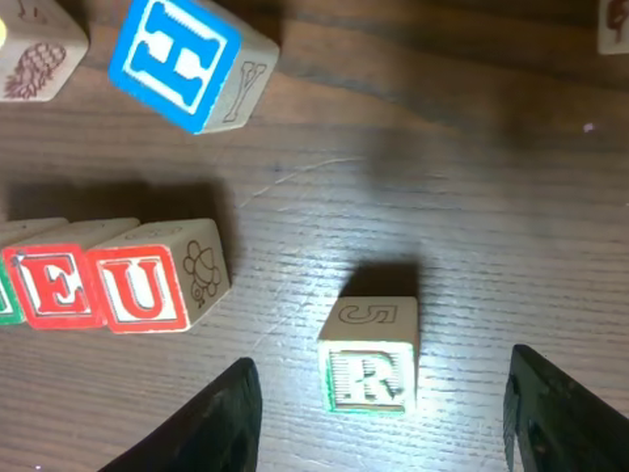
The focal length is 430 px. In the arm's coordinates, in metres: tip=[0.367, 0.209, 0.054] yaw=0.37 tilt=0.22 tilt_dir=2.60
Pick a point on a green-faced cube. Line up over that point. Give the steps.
Green-faced cube: pixel (370, 329)
Going straight down, the gripper lands at: (397, 288)
Offset right in the picture ≈ -0.007 m
Offset up in the picture ≈ -0.006 m
Picture right, in the arm's axes = (cos(yaw), sin(yaw)) = (cos(0.37), sin(0.37)) = (0.932, 0.362)
Picture up, in the arm's axes = (-sin(yaw), cos(yaw)) = (-0.362, 0.932)
Move = offset right × picture right + offset up × picture up = -0.007 × (0.932, 0.362) + (-0.006) × (-0.362, 0.932) = (-0.004, -0.008) m
Target = tip + move = (0.367, 0.209) + (-0.004, -0.008) = (0.363, 0.201) m
Distance to move = √((-0.004)² + (-0.008)²) = 0.009 m
Lined up already (within 0.02 m)? 0.009 < 0.02, so yes
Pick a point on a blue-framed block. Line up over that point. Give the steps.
Blue-framed block: pixel (203, 38)
Going straight down, the gripper lands at: (397, 288)
Offset right in the picture ≈ -0.048 m
Offset up in the picture ≈ 0.079 m
Picture right, in the arm's axes = (cos(yaw), sin(yaw)) = (cos(0.37), sin(0.37)) = (0.932, 0.362)
Picture up, in the arm's axes = (-sin(yaw), cos(yaw)) = (-0.362, 0.932)
Move = offset right × picture right + offset up × picture up = -0.048 × (0.932, 0.362) + 0.079 × (-0.362, 0.932) = (-0.073, 0.056) m
Target = tip + move = (0.367, 0.209) + (-0.073, 0.056) = (0.294, 0.265) m
Distance to move = √((-0.073)² + 0.056²) = 0.092 m
Lined up already (within 0.02 m)? 0.092 ≥ 0.02, so no
